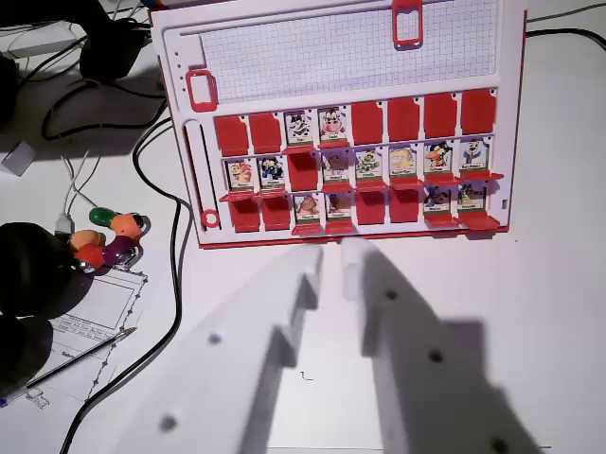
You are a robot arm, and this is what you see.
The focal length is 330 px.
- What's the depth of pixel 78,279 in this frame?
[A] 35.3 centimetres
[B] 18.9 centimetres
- [A]
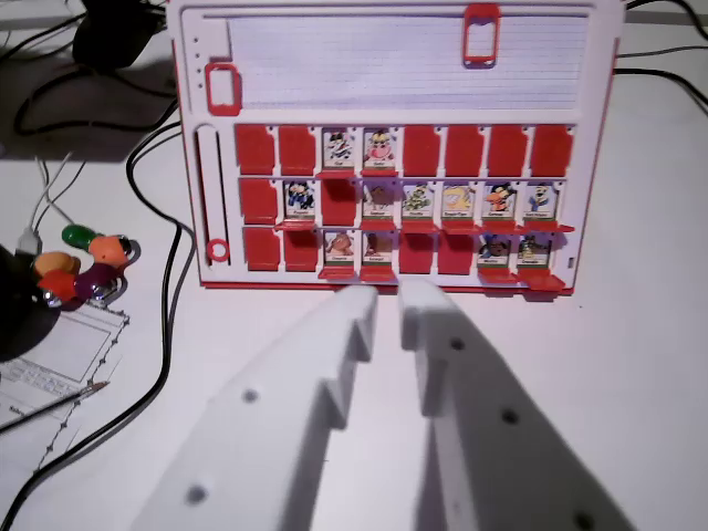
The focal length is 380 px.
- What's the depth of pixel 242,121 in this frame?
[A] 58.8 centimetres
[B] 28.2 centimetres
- [B]
